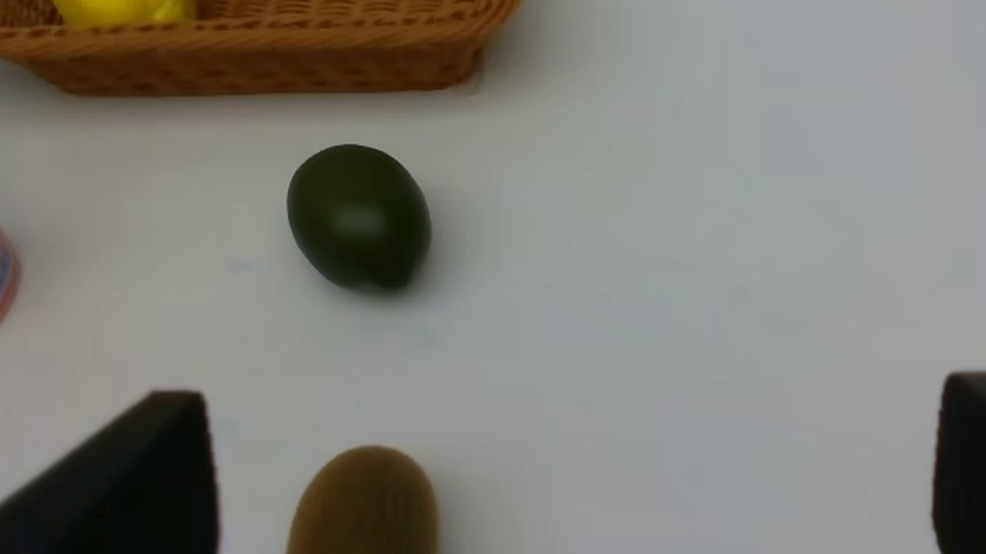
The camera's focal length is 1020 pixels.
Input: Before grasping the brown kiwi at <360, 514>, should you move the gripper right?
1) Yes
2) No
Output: 2)
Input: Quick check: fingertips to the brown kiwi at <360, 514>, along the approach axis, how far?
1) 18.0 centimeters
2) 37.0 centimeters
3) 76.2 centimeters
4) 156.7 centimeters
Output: 1)
